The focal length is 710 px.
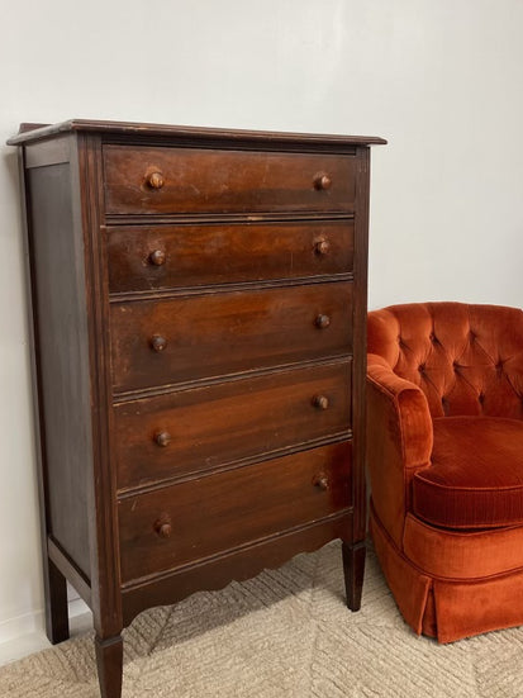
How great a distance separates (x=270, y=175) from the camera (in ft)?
6.01

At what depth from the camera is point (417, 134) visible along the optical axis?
2827 mm

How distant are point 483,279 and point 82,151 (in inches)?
85.4

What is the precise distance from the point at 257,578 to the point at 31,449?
35.7 inches

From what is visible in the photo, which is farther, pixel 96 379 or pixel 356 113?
pixel 356 113

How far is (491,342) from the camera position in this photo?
2765mm

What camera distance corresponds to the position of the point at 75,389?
5.77ft

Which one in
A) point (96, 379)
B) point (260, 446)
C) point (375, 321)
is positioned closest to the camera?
point (96, 379)

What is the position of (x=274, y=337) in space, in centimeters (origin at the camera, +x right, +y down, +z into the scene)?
(3, -3, 193)

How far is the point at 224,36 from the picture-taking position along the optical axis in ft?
7.40

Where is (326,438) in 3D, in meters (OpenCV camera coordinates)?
(0.19, 0.26, 2.10)

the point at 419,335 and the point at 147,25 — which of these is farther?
the point at 419,335

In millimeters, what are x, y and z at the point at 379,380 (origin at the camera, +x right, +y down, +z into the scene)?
(364, 97, 2222)

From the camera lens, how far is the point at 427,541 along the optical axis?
2085mm

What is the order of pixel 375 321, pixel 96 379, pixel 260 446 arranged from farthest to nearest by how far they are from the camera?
pixel 375 321 → pixel 260 446 → pixel 96 379

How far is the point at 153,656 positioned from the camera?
2.08 m

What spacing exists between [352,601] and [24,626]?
39.4 inches

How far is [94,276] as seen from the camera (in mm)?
1604

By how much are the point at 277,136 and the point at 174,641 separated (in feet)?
4.86

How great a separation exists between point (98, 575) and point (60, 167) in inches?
38.7

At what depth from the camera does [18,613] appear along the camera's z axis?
7.07ft

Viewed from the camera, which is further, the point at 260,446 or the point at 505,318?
the point at 505,318

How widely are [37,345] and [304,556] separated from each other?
126cm
